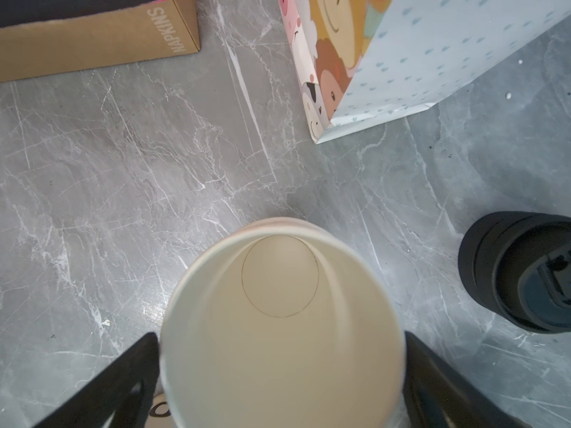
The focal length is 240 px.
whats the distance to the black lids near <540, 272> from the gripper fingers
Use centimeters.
21.2cm.
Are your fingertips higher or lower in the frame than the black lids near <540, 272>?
Lower.
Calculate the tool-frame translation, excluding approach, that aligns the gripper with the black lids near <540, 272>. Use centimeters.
19.4cm to the right; 3.1cm down.
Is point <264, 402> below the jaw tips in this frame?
Yes.
